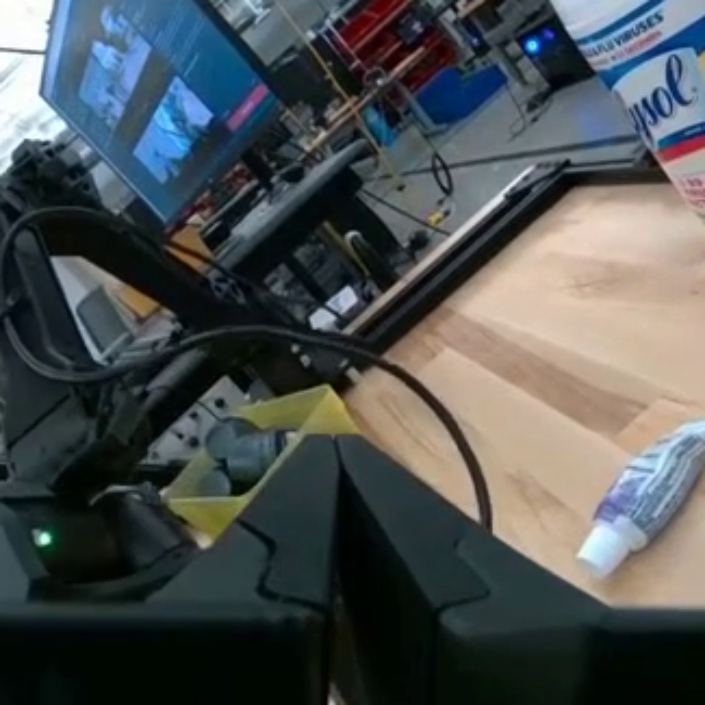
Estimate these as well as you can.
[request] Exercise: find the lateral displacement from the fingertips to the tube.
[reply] Right by 161 millimetres
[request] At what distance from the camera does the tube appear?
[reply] 320 millimetres
